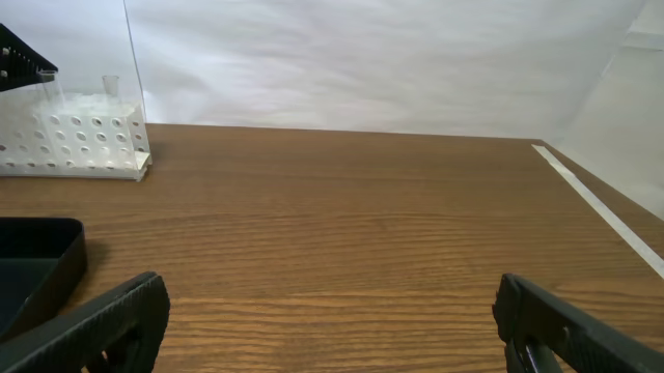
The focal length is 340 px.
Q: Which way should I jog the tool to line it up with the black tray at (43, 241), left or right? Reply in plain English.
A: For the black tray at (43, 241), it's left.
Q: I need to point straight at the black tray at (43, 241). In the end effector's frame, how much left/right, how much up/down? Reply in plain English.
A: Shift 10.2 inches to the left and 4.3 inches down.
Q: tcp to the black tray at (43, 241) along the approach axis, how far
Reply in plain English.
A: I'd say 6.5 inches.
